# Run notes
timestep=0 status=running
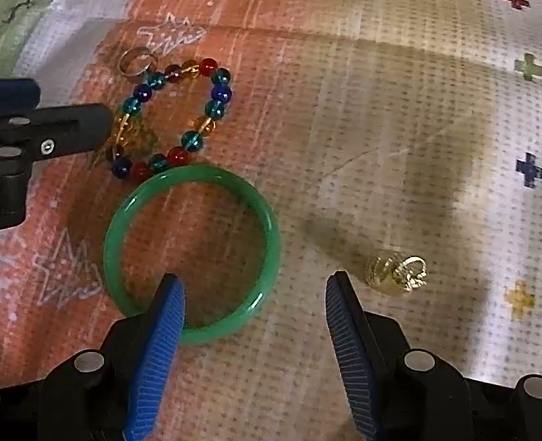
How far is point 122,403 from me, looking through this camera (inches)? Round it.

~3 inches

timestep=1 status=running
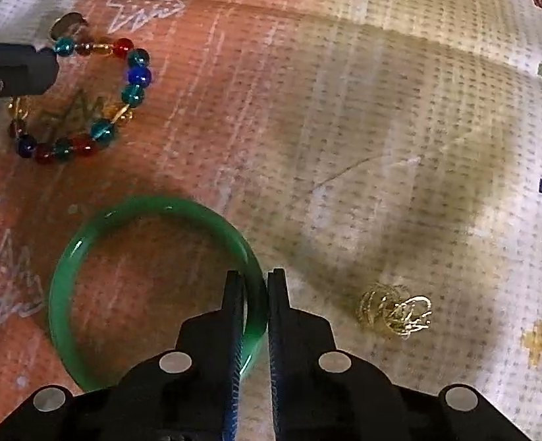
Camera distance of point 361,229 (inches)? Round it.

~5 inches

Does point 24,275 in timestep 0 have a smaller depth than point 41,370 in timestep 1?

no

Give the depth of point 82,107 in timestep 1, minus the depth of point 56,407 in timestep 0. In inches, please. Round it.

3 inches

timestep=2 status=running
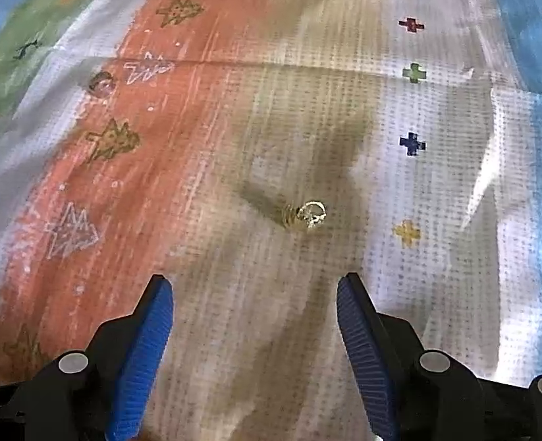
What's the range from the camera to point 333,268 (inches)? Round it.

~8 inches

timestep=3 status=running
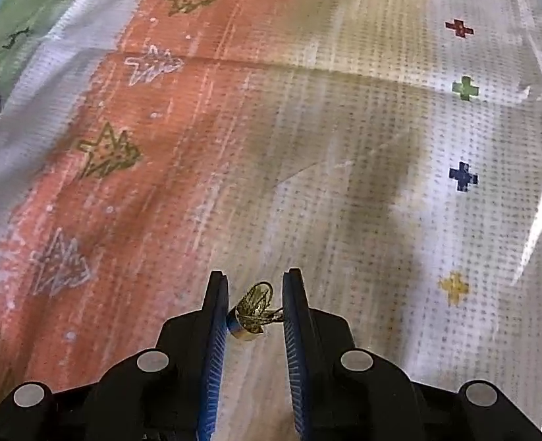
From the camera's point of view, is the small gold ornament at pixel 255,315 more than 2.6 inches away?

yes

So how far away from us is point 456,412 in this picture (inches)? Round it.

~3 inches

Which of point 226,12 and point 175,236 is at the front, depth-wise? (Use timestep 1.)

point 175,236

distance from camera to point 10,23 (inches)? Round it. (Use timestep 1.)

~7 inches

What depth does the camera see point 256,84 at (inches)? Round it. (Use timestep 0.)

~7 inches

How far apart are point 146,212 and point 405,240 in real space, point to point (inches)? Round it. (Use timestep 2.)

~6 inches

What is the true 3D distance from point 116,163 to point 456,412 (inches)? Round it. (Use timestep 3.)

~8 inches

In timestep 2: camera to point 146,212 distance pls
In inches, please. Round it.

~9 inches

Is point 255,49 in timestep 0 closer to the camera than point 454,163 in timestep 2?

yes

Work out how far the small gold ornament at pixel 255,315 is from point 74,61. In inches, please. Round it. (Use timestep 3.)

~9 inches

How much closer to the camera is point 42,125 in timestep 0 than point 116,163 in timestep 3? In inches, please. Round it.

4 inches

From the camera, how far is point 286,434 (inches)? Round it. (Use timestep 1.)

~3 inches

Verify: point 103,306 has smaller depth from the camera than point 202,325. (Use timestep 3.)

no

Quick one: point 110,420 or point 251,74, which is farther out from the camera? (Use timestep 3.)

point 251,74

